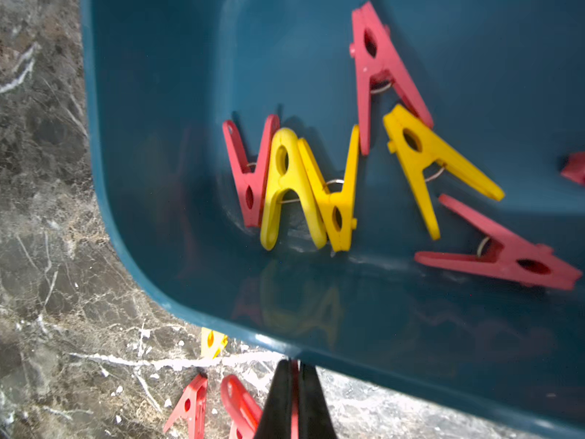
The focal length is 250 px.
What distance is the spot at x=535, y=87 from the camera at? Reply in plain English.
The spot at x=535, y=87 lies at roughly 99 millimeters from the camera.
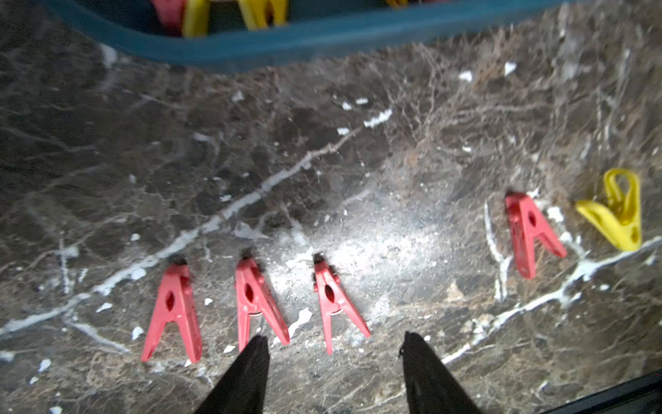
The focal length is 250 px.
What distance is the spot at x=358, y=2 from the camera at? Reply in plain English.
The spot at x=358, y=2 lies at roughly 130 millimeters from the camera.
